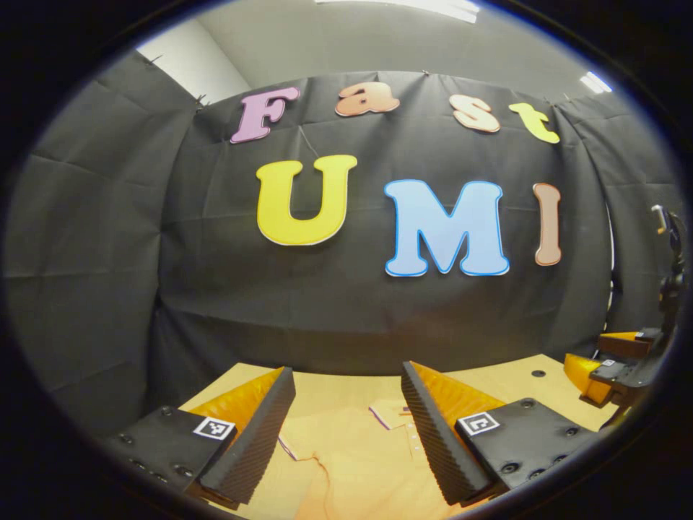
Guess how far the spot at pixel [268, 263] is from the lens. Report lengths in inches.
Close to 28.6 in.

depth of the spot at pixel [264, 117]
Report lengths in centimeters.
Roughly 84.2 cm.

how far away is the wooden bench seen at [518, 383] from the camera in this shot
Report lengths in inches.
It's 18.3 in away.

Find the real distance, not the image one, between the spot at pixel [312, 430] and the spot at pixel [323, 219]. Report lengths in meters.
About 0.681 m.

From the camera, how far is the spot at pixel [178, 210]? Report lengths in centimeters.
It's roughly 79.4 cm from the lens.

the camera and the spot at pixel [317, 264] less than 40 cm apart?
No

